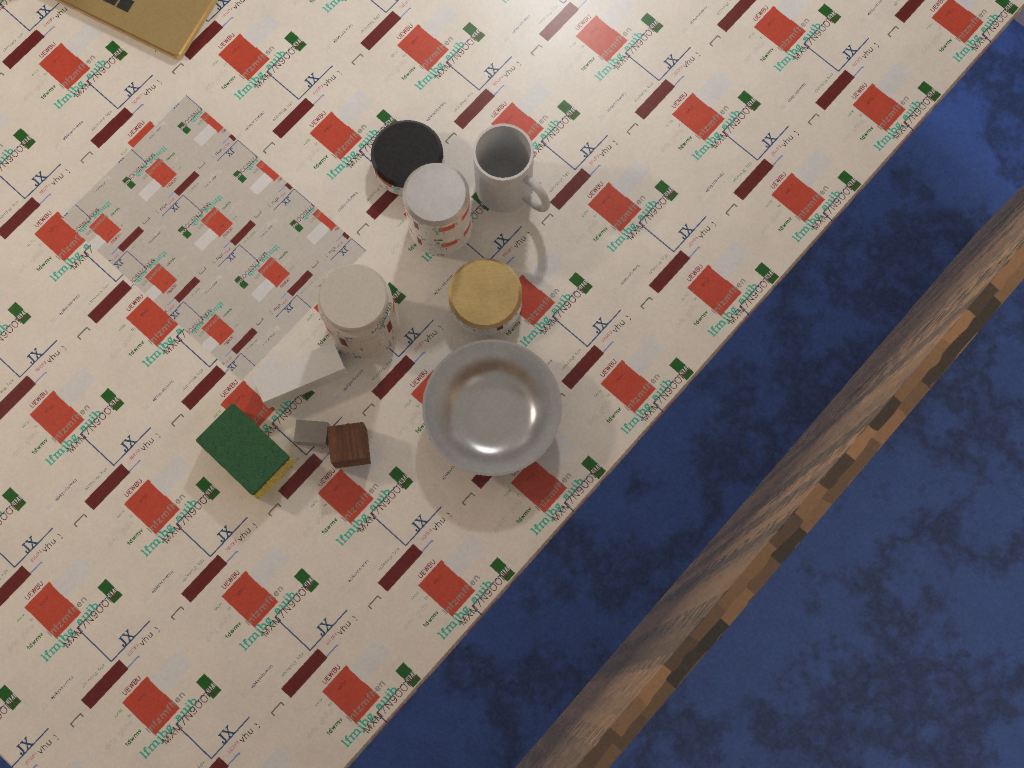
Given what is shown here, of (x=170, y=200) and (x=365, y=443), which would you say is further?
(x=170, y=200)

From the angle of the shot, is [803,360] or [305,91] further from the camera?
[803,360]

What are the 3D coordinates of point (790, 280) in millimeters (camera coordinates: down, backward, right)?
(-184, -2421, 496)

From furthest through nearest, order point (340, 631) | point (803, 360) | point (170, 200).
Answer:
point (803, 360)
point (170, 200)
point (340, 631)

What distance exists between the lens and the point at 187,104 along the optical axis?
1.64 m

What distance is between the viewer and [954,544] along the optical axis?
2.31 metres

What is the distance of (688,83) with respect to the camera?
1.64m

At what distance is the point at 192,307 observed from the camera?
1.58 meters

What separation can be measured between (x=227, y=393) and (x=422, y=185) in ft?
1.08

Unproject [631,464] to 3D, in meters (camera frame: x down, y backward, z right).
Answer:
(0.139, -2.347, 0.206)

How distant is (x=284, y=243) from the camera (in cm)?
159.7

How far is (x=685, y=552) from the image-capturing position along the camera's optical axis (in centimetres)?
231.3

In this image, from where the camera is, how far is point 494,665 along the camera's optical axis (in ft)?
7.45

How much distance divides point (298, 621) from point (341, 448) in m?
0.20

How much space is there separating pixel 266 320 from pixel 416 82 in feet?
1.13

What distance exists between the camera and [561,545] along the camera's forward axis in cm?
231.6

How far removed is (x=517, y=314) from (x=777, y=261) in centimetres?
31.3

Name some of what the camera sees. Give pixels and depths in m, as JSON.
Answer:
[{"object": "sponge", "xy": [245, 451], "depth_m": 1.503}]
